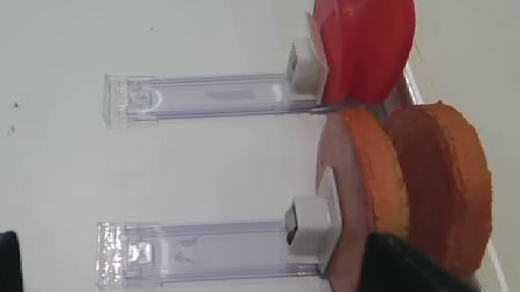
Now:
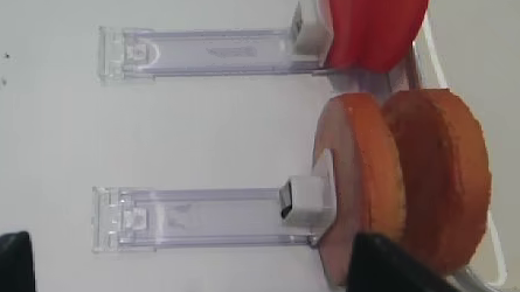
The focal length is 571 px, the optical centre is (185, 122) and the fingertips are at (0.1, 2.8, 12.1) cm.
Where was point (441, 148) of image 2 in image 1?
[438, 151]
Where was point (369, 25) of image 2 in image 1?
[361, 54]
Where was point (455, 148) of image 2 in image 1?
[452, 148]
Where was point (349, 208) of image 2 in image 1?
[354, 220]
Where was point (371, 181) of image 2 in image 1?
[371, 181]
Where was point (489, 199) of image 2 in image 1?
[490, 196]
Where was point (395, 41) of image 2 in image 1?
[387, 70]
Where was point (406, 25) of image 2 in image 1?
[395, 53]
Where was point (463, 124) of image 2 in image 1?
[458, 127]
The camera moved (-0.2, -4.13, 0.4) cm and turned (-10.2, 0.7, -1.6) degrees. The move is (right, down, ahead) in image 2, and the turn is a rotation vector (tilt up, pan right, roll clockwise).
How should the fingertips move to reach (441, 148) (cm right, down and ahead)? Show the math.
Match in image 1: (438, 151)
Lens distortion: small
Corrected for the turn = (438, 151) rotated by (10.2, -0.7, 1.6) degrees = (432, 56)
Shift in y = 56 − 148 = -92 px
Pixels from centre = 56 − 122 = -66 px
Depth = (focal length × move down − pixels from centre × move ahead) ÷ shift = (571 × (-4.13) − (-66) × 0.4) ÷ (-92) = (-2358.23 − (-26.4)) ÷ (-92) = -2331.83 ÷ (-92) = 25.3 cm
Right of the camera ≈ 11.2 cm
Down from the camera ≈ 1.2 cm
Offset = (right, down, depth) − fingertips = (11.2, 1.2, 25.3) − (0.1, 2.8, 12.1) = (11.1, -1.6, 13.2) cm
Between the fingers? no
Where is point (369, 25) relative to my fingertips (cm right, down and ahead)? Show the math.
Match in image 1: (361, 54)
Lens distortion: small
Corrected for the turn = (361, 54) rotated by (10.2, -0.7, 1.6) degrees = (363, -47)
Shift in y = -47 − 25 = -72 px
Pixels from centre = -47 − 122 = -169 px
Depth = (focal length × move down − pixels from centre × move ahead) ÷ shift = (571 × (-4.13) − (-169) × 0.4) ÷ (-72) = (-2358.23 − (-67.6)) ÷ (-72) = -2290.63 ÷ (-72) = 31.8 cm
Right of the camera = (x − centre x) × depth ÷ focal length = (369 − 185) × 31.8 ÷ 571 = 10.2 cm
Down from the camera = (y − centre y) × depth ÷ focal length = (25 − 122) × 31.8 ÷ 571 = -5.4 cm
Offset = (right, down, depth) − fingertips = (10.2, -5.4, 31.8) − (0.1, 2.8, 12.1) = (10.1, -8.2, 19.7) cm
Between the fingers? no
